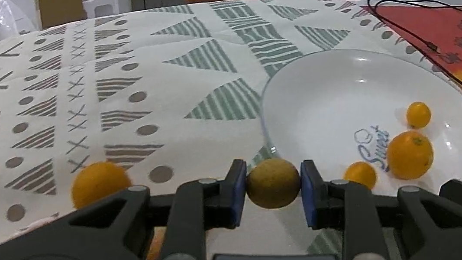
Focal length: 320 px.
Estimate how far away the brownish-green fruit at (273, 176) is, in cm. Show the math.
Actual size ≈ 2.2 cm
Endpoints: (273, 158), (273, 209)
Size in pixels = 209 − 158 = 51 px
Distance from the camera = focal length × actual size / size in pixels = 320 × 2.2 / 51 = 13.8 cm
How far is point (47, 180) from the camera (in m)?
0.20
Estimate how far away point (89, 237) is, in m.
0.06
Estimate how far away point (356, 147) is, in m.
0.27
